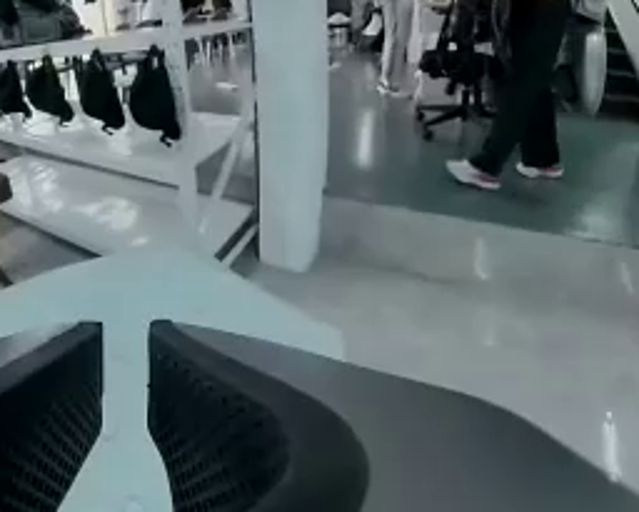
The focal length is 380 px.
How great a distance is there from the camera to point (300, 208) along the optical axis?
1.562 meters

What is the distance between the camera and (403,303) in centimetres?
161.2

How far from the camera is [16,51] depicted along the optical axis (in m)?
0.952

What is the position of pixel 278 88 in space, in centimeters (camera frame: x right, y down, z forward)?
(-11.5, -58.4, 129.5)

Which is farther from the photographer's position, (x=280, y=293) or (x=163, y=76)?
(x=280, y=293)

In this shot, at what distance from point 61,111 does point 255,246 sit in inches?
41.34

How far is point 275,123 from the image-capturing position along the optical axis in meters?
1.370

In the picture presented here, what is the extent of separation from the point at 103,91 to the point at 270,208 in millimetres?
829

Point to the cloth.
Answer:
(123, 368)

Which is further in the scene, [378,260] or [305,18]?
[378,260]

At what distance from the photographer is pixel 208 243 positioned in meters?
1.482

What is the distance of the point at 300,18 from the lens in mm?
1171

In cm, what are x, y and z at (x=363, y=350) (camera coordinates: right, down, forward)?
(15.4, 31.8, 141.6)

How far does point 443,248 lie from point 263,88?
0.951 metres

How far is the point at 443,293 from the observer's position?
1.667m

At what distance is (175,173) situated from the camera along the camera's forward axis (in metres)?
1.061

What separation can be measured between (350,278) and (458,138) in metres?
1.159

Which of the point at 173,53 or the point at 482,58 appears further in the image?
the point at 482,58
